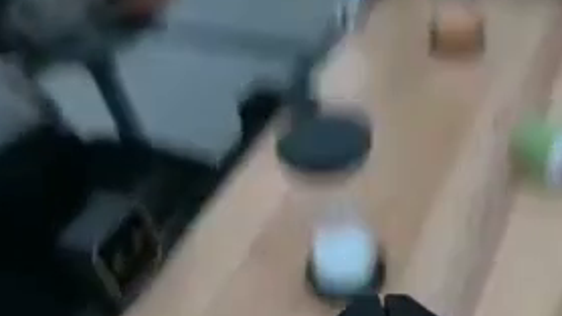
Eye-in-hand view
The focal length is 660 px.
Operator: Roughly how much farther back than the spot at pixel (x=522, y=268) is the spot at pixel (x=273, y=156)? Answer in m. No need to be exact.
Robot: 0.12
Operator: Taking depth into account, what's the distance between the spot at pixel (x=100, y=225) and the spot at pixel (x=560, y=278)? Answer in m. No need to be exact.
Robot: 0.26
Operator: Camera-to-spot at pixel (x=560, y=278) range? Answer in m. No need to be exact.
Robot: 0.35
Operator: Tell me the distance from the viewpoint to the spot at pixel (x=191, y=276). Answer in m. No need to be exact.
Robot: 0.40
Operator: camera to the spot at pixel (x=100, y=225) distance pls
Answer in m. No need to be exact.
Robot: 0.39
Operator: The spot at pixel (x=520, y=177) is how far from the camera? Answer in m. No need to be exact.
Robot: 0.42
